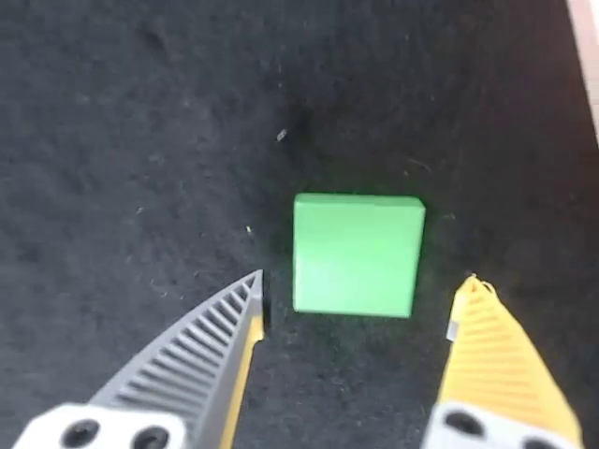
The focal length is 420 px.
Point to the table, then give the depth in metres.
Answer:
(141, 123), 0.124 metres

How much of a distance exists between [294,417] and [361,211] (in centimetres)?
8.6

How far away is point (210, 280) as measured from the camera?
139 millimetres

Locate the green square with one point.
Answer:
[357, 253]

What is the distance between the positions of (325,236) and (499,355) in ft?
0.167

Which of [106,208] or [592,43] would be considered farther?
[106,208]

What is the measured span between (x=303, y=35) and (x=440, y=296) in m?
0.088

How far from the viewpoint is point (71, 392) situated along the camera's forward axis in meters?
0.161

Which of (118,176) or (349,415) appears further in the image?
(349,415)

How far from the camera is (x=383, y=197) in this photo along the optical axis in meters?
0.122

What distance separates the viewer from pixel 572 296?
13.2cm

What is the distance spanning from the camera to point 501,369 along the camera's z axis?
9.0cm

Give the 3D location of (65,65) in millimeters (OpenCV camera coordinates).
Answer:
(-63, -43, 120)

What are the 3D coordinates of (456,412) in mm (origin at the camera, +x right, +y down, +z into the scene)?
(29, 34, 74)

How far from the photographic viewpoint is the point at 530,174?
0.393 feet

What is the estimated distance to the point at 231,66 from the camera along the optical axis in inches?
4.60

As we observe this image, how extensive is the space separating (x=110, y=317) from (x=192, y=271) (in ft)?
0.117

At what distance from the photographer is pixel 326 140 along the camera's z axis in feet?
0.398

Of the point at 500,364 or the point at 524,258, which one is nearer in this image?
the point at 500,364
